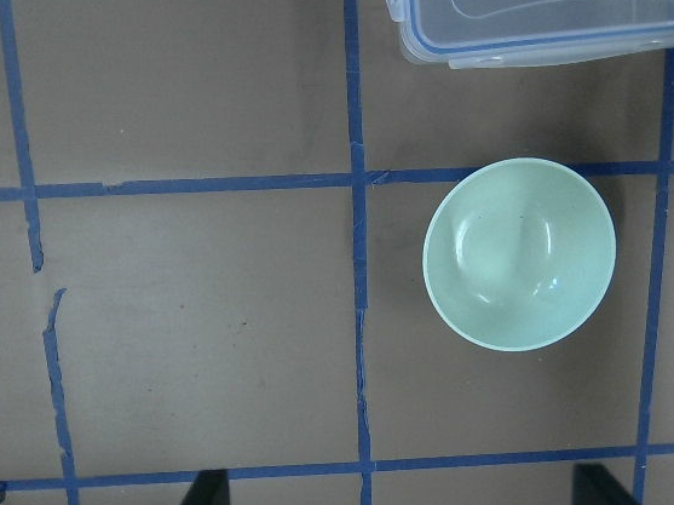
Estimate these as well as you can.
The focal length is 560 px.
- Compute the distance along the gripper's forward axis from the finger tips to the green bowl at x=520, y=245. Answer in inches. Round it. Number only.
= 11
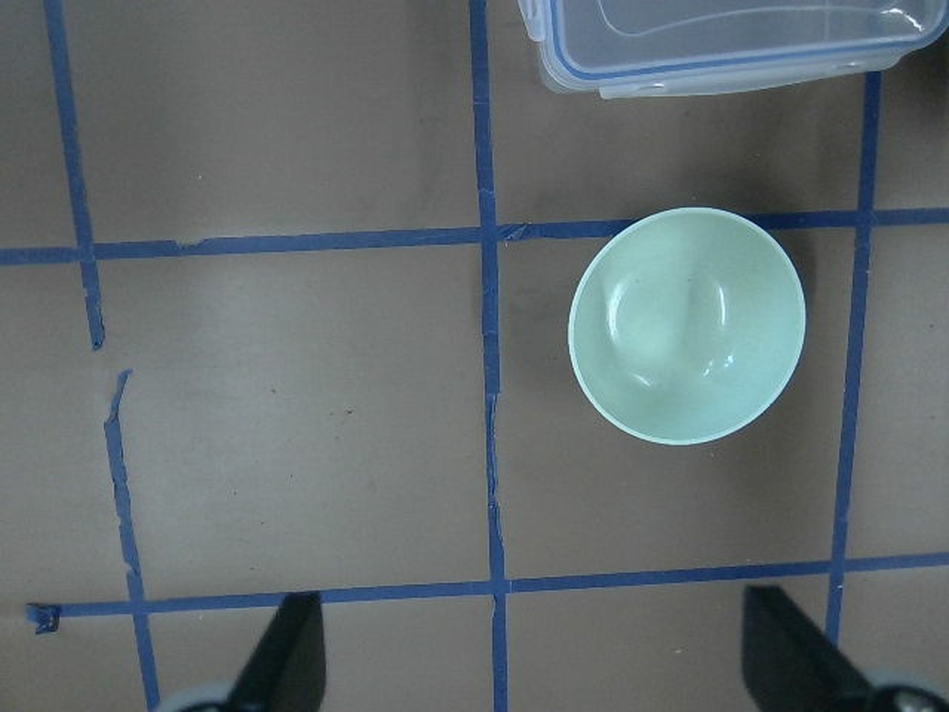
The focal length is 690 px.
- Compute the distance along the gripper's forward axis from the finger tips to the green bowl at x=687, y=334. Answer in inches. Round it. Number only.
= 11
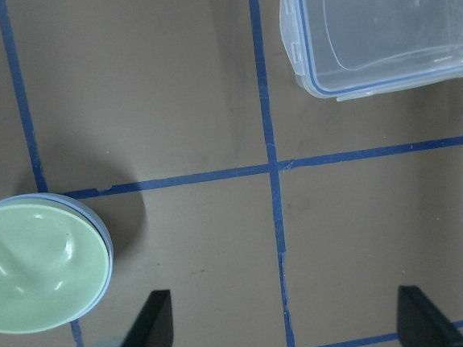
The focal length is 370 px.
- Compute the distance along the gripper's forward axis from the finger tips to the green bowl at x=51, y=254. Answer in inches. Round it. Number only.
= 9
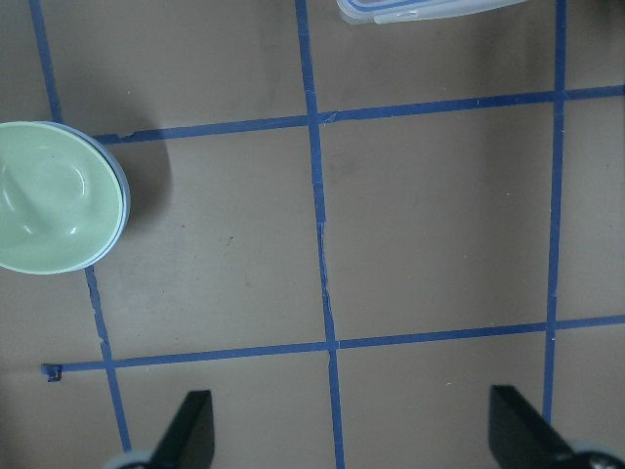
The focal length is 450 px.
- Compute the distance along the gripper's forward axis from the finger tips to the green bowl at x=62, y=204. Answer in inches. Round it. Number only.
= 11
